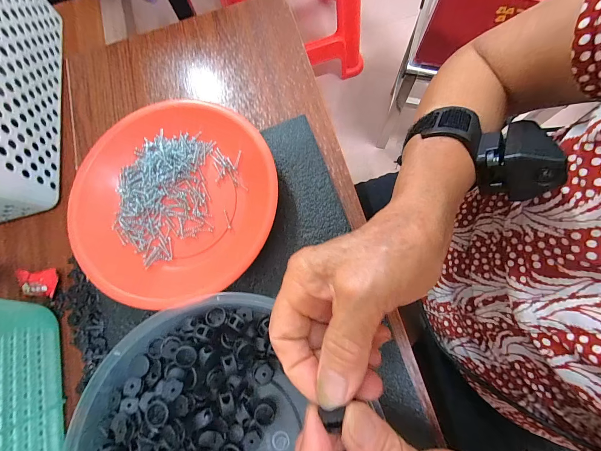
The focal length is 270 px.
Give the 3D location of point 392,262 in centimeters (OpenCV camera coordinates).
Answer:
(4.3, 1.7, 12.9)

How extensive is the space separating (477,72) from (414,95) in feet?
1.968

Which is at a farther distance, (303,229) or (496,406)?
(496,406)

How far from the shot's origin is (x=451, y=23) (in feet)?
1.510

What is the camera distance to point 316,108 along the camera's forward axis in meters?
0.305

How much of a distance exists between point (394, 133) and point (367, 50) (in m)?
0.338

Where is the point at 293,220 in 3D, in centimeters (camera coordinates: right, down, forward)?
(-0.7, -0.5, 26.3)

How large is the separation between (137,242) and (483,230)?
1.132 ft

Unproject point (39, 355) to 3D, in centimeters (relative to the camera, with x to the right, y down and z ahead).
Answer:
(-22.6, 11.2, 23.6)

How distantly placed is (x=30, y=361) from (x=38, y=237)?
0.430 ft

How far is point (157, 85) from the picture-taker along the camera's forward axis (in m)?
0.315

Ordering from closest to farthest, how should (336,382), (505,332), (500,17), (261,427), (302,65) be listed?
(336,382)
(261,427)
(505,332)
(302,65)
(500,17)

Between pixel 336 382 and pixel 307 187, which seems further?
pixel 307 187

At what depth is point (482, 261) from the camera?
27.1cm

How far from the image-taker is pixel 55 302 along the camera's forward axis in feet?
0.899

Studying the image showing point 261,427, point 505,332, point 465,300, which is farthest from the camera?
point 465,300

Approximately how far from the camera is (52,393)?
0.240 m

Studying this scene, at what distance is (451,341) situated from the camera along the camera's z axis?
30.6 centimetres

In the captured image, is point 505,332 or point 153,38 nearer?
point 505,332

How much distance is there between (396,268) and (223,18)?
1.212ft

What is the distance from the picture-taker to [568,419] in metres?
0.234

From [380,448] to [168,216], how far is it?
24.6cm

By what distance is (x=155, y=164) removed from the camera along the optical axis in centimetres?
27.1
